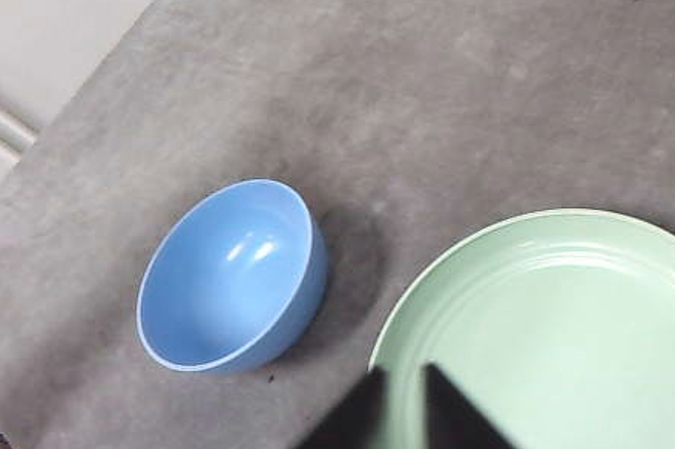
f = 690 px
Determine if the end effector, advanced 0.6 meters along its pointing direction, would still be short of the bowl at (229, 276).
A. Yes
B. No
B.
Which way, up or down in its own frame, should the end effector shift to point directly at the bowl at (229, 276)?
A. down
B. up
A.
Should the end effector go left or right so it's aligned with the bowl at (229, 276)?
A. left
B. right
A.
